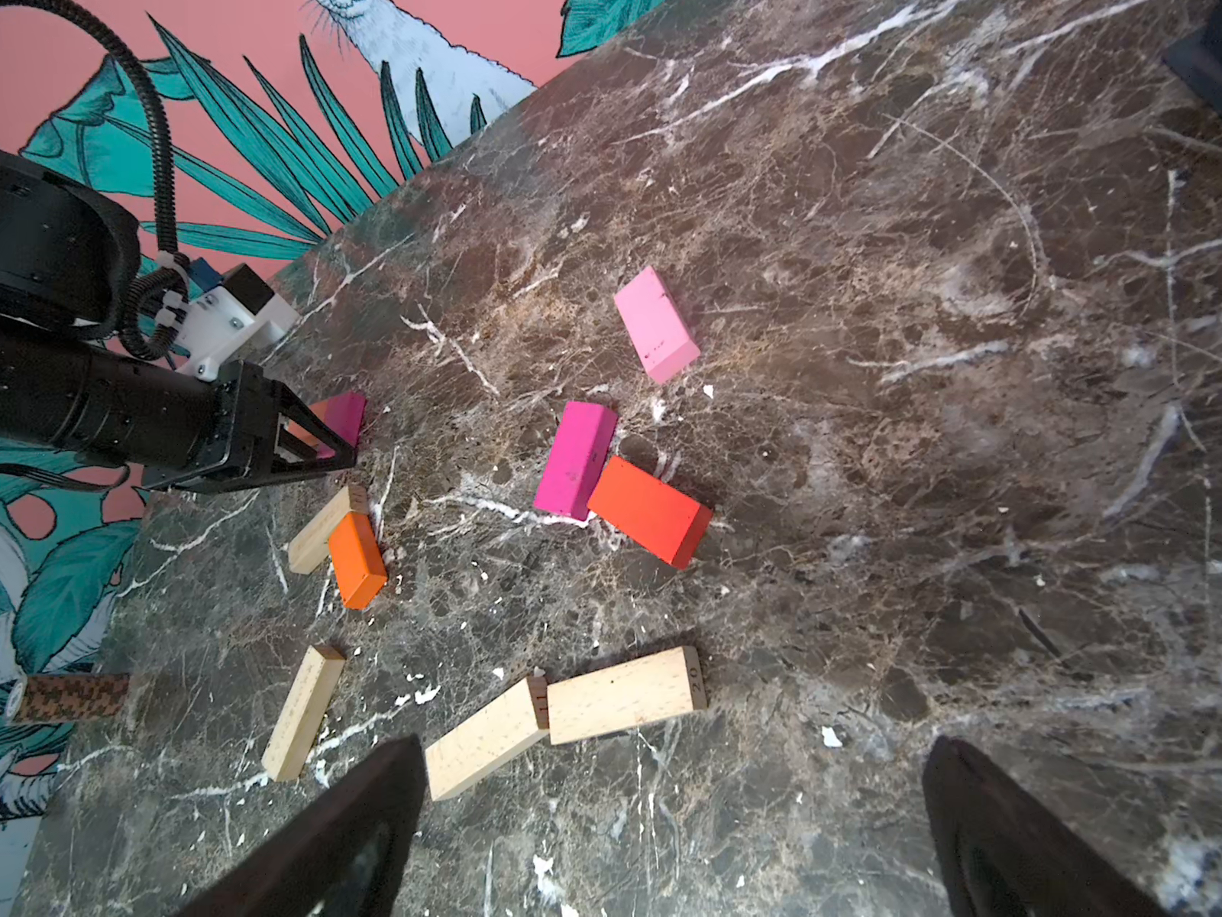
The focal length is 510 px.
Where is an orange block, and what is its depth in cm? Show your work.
Pixel: (632, 501)
Edges: (633, 539), (665, 483)
Span in the image = √((665 − 633)² + (539 − 483)²) = 64 px
True span ≈ 2.9 cm
Depth = focal length × true span / span in the image = 510 × 2.9 / 64 = 23.1 cm
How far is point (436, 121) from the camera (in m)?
0.510
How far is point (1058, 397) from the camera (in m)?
0.191
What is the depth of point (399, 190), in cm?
52.6
